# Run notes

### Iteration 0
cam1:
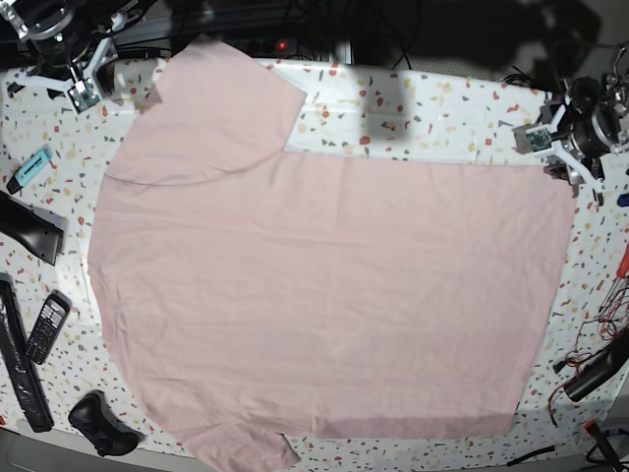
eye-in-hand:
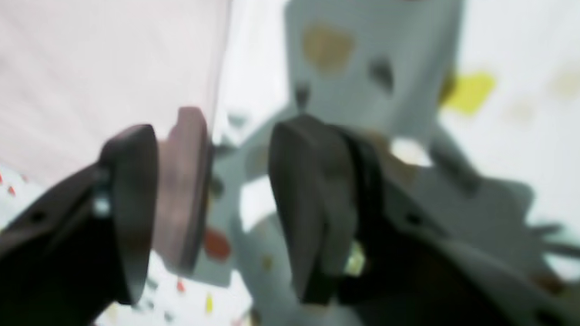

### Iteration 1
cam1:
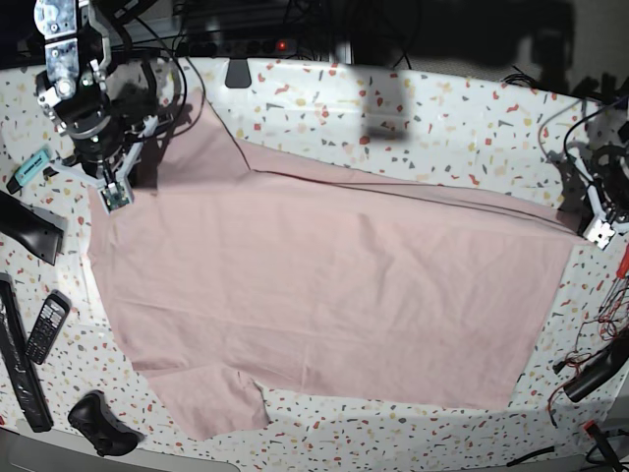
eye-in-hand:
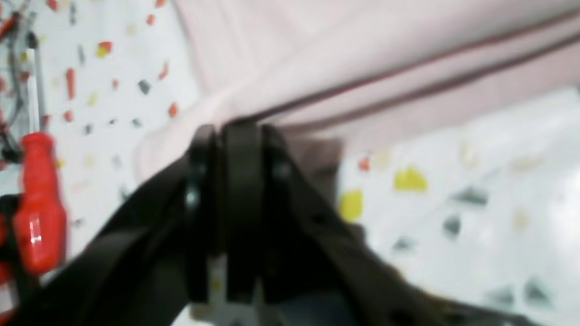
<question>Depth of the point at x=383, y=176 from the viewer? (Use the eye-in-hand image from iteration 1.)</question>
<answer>approximately 17.3 cm</answer>
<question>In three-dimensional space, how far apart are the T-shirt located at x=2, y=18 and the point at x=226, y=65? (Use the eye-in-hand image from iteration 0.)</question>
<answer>approximately 9.9 cm</answer>
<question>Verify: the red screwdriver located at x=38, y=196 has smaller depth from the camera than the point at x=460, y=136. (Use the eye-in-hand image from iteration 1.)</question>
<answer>no</answer>
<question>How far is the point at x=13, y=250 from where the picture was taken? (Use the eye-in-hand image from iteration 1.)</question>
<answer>approximately 23.2 cm</answer>
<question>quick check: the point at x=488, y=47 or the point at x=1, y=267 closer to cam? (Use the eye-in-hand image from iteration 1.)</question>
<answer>the point at x=488, y=47</answer>
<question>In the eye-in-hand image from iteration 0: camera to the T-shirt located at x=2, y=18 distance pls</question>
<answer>approximately 14.8 cm</answer>
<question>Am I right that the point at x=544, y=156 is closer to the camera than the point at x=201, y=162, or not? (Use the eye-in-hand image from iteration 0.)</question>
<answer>yes</answer>
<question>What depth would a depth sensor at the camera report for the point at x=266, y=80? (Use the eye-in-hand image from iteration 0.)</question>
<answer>approximately 11.6 cm</answer>
